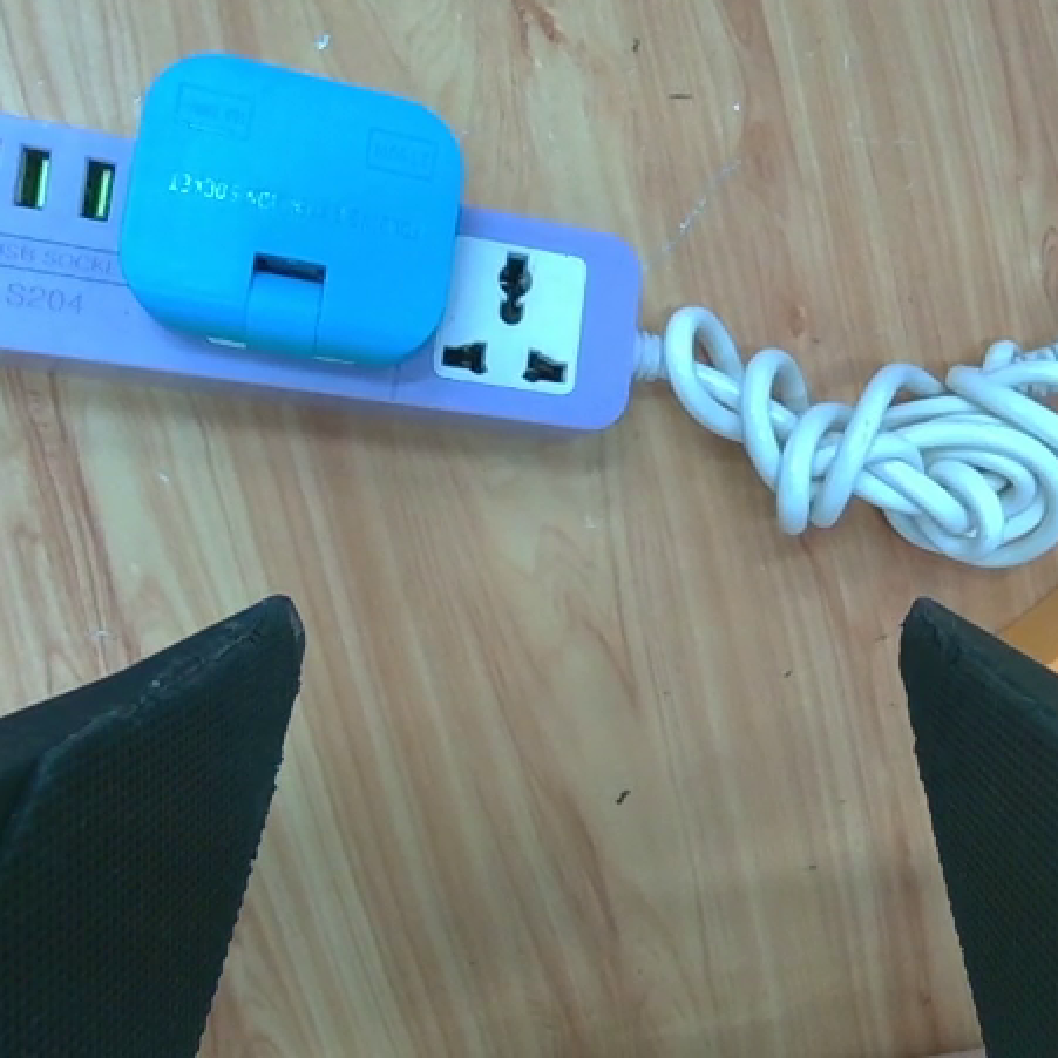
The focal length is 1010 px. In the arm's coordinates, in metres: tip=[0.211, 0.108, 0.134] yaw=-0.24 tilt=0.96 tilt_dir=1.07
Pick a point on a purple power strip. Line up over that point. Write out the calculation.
Purple power strip: pixel (1, 273)
Going straight down, the gripper lands at: (454, 585)
Offset right in the picture ≈ -0.099 m
Offset up in the picture ≈ 0.065 m
Picture right, in the arm's axes = (cos(yaw), sin(yaw)) = (cos(-0.24), sin(-0.24)) = (0.971, -0.238)
Picture up, in the arm's axes = (-sin(yaw), cos(yaw)) = (0.238, 0.971)
Move = offset right × picture right + offset up × picture up = -0.099 × (0.971, -0.238) + 0.065 × (0.238, 0.971) = (-0.081, 0.087) m
Target = tip + move = (0.211, 0.108) + (-0.081, 0.087) = (0.130, 0.195) m
Distance to move = √((-0.081)² + 0.087²) = 0.119 m
Already lined up (within 0.02 m)? 0.119 ≥ 0.02, so no
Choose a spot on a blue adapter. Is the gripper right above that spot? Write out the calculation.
Blue adapter: pixel (292, 207)
Going straight down, the gripper lands at: (454, 585)
Offset right in the picture ≈ -0.043 m
Offset up in the picture ≈ 0.080 m
Picture right, in the arm's axes = (cos(yaw), sin(yaw)) = (cos(-0.24), sin(-0.24)) = (0.971, -0.238)
Picture up, in the arm's axes = (-sin(yaw), cos(yaw)) = (0.238, 0.971)
Move = offset right × picture right + offset up × picture up = -0.043 × (0.971, -0.238) + 0.080 × (0.238, 0.971) = (-0.023, 0.088) m
Target = tip + move = (0.211, 0.108) + (-0.023, 0.088) = (0.188, 0.196) m
Distance to move = √((-0.023)² + 0.088²) = 0.091 m
Lined up (within 0.02 m)? 0.091 ≥ 0.02, so no
